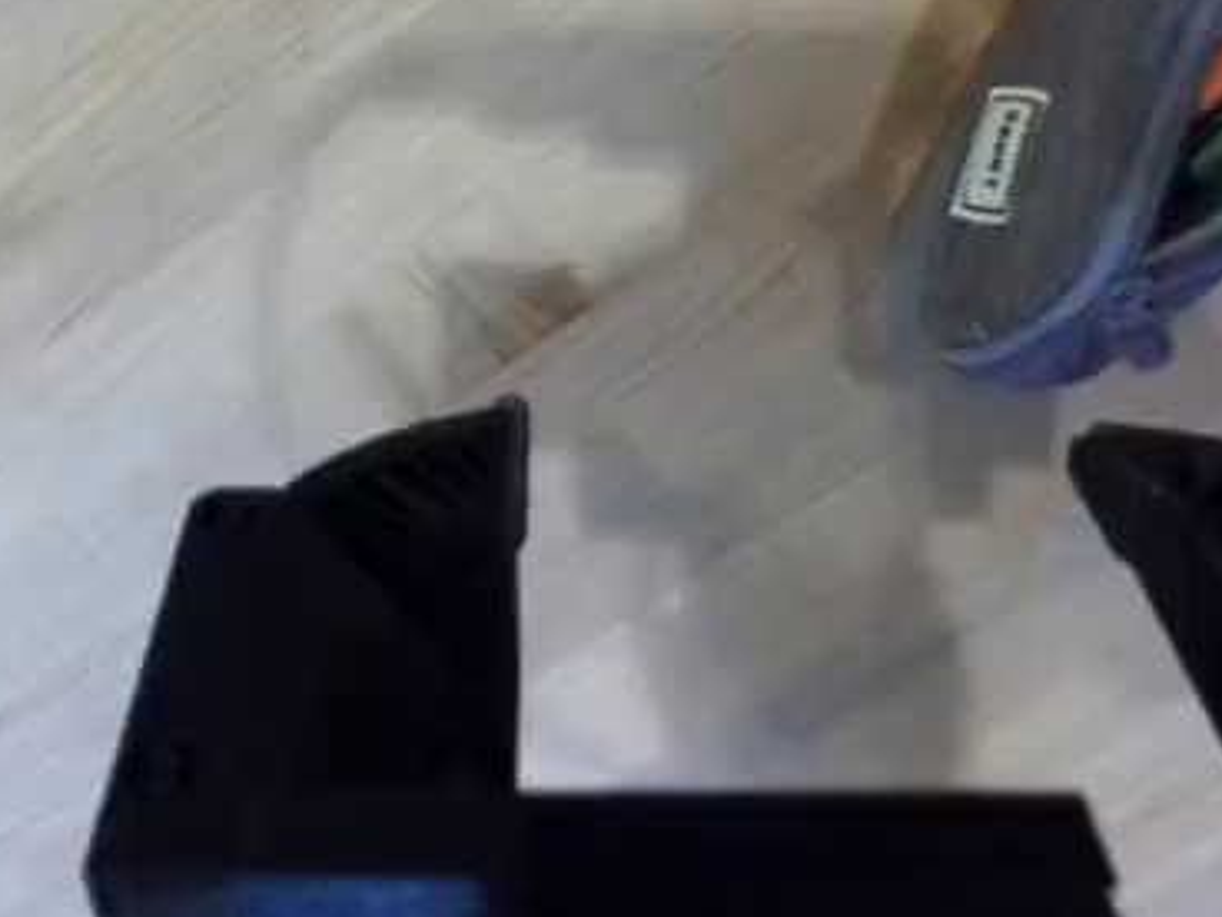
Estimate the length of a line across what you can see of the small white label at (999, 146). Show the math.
Physical size ≈ 3.9 cm
Endpoints: (973, 225), (1020, 86)
Size in pixels = √((1020 - 973)² + (225 - 86)²) = 147 px
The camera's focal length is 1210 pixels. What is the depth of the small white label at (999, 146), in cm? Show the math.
Distance = focal length × physical size / size in pixels = 1210 × 3.9 / 147 = 32.1 cm
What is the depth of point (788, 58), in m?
0.372
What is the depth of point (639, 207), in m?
0.381
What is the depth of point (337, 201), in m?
0.387
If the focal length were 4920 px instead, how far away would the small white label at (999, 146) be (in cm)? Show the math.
Distance = focal length × physical size / size in pixels = 4920 × 3.9 / 147 = 130.5 cm
